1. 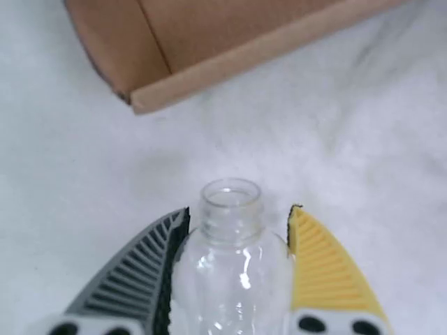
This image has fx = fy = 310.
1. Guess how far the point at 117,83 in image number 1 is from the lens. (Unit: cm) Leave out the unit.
7.1
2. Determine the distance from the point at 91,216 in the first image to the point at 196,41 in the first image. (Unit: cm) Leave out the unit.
8.7
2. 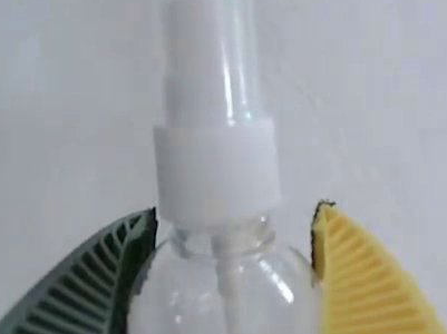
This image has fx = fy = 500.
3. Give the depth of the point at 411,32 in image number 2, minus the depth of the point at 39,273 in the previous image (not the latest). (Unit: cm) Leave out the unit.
12.5
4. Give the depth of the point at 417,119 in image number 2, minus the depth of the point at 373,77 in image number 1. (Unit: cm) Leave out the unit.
14.6
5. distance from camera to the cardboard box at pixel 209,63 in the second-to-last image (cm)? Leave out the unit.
6.8
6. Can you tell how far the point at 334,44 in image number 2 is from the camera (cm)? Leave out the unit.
27.3
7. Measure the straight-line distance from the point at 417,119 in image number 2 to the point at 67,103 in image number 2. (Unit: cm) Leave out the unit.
18.5
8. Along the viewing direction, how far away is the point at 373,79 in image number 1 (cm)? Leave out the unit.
12.0
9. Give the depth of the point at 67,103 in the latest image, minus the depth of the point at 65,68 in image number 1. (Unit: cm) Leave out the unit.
13.7
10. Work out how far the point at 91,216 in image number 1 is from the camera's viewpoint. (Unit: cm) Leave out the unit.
14.1
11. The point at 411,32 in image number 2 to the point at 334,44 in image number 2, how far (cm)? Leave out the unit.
4.2
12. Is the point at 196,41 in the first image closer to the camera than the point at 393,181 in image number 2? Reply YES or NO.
YES
